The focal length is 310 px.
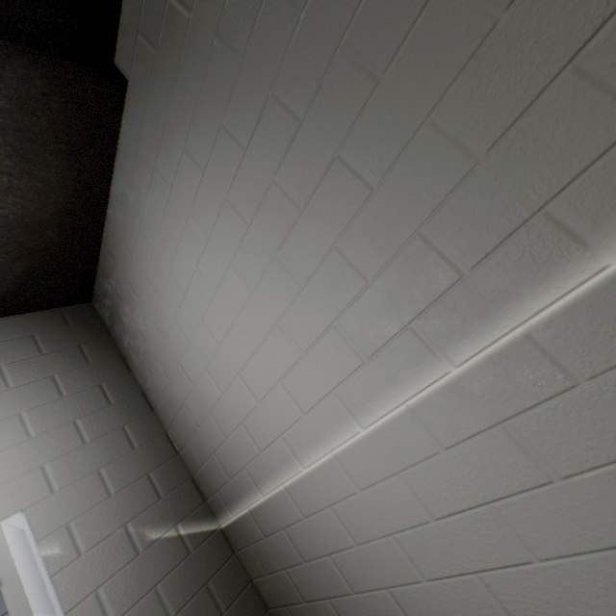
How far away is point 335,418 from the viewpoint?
1122mm

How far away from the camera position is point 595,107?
57 centimetres

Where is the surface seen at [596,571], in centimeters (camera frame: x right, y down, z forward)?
(68, 62, 73)

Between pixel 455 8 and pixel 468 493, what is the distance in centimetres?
120

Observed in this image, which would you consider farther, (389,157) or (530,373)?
(389,157)

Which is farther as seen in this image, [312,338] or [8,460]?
[8,460]

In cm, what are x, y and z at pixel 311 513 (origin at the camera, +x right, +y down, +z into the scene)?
(1, 88, 132)

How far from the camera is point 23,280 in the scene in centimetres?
188

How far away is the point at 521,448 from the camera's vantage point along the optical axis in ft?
2.53

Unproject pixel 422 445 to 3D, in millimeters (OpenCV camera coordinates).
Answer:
(346, 416, 934)

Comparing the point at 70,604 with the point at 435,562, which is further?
the point at 70,604

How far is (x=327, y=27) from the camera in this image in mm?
836

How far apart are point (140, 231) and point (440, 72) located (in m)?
1.58

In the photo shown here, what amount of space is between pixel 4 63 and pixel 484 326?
1.90 m

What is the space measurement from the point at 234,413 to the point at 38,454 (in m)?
1.12

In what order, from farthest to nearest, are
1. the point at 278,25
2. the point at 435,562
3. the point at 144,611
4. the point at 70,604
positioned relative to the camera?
the point at 144,611 > the point at 70,604 > the point at 435,562 > the point at 278,25

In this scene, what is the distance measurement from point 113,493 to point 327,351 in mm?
1570

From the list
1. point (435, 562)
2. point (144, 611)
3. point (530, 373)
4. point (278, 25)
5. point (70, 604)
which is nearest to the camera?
point (530, 373)

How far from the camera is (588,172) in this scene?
0.59m

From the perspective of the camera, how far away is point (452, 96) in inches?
27.5

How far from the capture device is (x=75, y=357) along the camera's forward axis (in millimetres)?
2053

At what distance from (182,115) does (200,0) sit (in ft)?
1.22

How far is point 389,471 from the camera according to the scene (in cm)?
103
